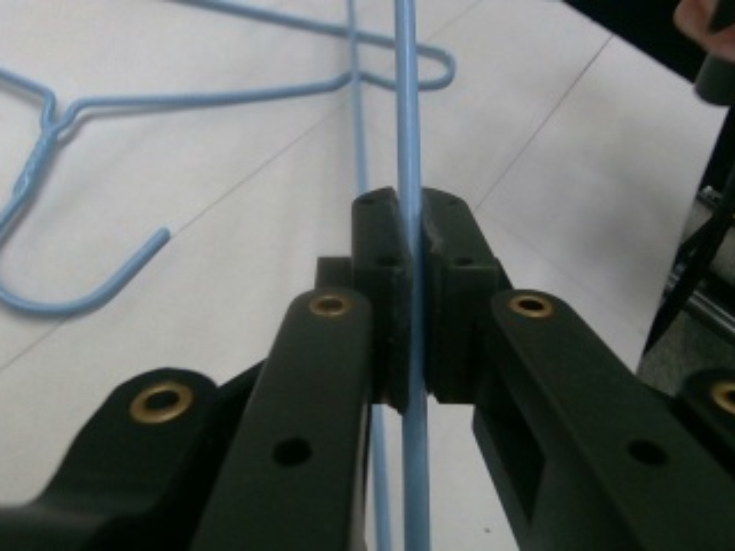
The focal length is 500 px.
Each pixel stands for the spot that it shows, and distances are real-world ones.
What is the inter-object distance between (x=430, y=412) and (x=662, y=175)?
238 mm

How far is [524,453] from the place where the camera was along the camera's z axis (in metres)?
0.07

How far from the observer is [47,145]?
0.20m

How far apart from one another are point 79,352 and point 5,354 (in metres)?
0.02

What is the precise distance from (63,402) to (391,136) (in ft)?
0.64

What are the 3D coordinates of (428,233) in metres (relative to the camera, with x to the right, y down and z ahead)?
(0.012, -0.009, 0.101)

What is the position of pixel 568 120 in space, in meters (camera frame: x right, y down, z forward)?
(0.130, -0.101, 0.321)

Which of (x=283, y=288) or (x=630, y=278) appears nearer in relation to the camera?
(x=283, y=288)

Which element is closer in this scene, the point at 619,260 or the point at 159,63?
the point at 159,63

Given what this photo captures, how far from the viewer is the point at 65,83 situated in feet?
0.74

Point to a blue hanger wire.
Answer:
[409,138]

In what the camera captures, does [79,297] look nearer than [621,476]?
No

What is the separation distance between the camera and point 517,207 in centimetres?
26.9

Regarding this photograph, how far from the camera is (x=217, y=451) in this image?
6.3 centimetres

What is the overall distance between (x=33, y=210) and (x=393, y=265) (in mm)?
170

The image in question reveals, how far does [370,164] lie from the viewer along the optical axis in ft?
0.83

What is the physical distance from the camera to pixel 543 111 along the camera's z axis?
31.8cm

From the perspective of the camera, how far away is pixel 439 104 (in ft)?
0.96
